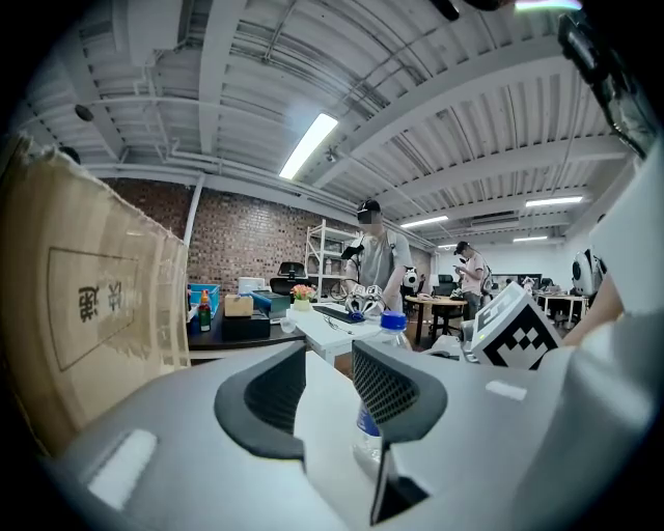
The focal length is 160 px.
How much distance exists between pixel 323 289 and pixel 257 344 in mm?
2802

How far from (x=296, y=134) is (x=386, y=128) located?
1244 millimetres

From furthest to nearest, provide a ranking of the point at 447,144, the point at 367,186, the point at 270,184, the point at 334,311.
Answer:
the point at 367,186, the point at 270,184, the point at 447,144, the point at 334,311

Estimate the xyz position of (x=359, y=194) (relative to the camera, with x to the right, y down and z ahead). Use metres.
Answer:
(0.665, -1.660, 3.512)

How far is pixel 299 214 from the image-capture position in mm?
3109

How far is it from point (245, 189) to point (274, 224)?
84.3cm

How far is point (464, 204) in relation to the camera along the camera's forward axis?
3149 millimetres

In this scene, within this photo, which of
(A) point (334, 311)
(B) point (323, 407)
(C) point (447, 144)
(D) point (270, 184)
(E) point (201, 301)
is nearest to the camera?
(B) point (323, 407)

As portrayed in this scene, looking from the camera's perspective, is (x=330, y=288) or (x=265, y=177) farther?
(x=330, y=288)

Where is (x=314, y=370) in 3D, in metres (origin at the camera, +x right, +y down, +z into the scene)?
(-0.048, 0.310, 0.402)

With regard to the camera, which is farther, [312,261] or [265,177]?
[312,261]

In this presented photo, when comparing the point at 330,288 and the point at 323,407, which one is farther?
the point at 330,288

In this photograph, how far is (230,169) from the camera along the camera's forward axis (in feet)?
6.455

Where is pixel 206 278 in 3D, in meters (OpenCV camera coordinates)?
(-1.987, 0.230, 2.115)

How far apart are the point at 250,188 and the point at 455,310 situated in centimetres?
419.8

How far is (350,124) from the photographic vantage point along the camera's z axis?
1644mm

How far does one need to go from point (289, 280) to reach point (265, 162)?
220.6 centimetres

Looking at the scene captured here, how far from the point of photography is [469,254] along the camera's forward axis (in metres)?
1.918

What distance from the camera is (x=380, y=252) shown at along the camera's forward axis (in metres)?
1.128

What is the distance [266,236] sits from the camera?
2.713 metres

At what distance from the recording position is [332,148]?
5.483 ft

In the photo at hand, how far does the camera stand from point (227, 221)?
2.316 meters

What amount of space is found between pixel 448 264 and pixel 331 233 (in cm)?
454.9
